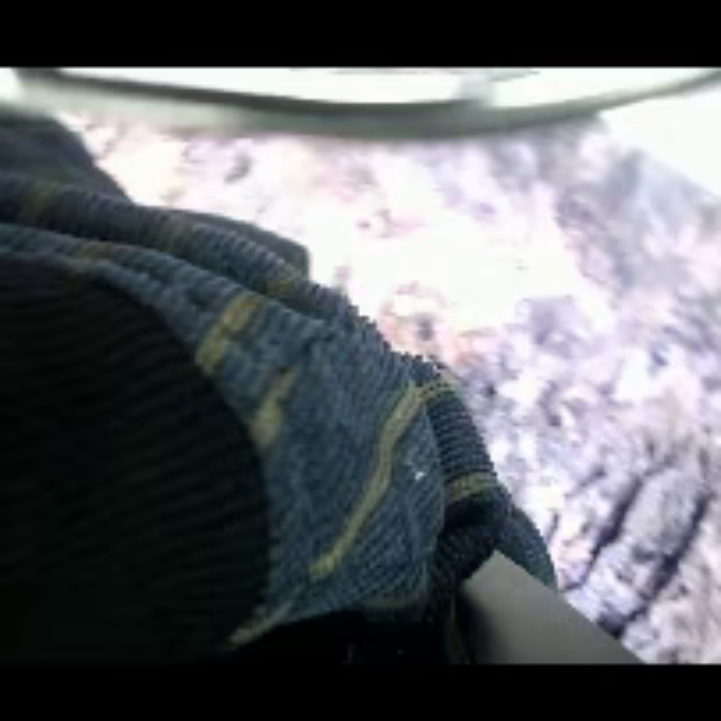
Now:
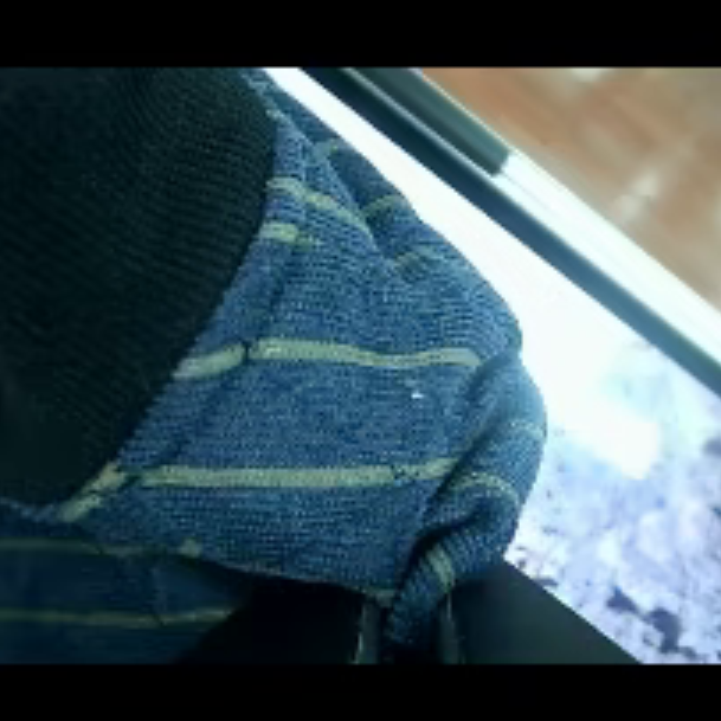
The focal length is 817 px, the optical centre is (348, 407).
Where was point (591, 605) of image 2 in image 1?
[577, 367]
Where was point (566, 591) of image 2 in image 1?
[543, 352]
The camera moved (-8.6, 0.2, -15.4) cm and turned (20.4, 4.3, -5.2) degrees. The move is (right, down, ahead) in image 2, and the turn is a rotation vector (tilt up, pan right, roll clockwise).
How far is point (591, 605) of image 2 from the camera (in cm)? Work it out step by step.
In image 1: (577, 367)
Lens distortion: small
With the camera's turn undone = (577, 367) rotated by (-20.4, -4.3, 5.2) degrees = (511, 683)
Parallax in x = 511 − 591 = -80 px
Pixels from centre = 511 − 348 = 163 px
Depth = (focal length × move right − pixels from centre × move ahead) / parallax = (817 × (-8.6) − 163 × (-15.4)) / (-80) = (-7026.2 − (-2510.2)) / (-80) = -4516 / (-80) = 56.5 cm
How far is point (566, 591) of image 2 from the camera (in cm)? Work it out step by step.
In image 1: (543, 352)
Lens distortion: small
With the camera's turn undone = (543, 352) rotated by (-20.4, -4.3, 5.2) degrees = (476, 664)
Parallax in x = 476 − 566 = -90 px
Pixels from centre = 476 − 348 = 128 px
Depth = (focal length × move right − pixels from centre × move ahead) / parallax = (817 × (-8.6) − 128 × (-15.4)) / (-90) = (-7026.2 − (-1971.2)) / (-90) = -5055 / (-90) = 56.2 cm
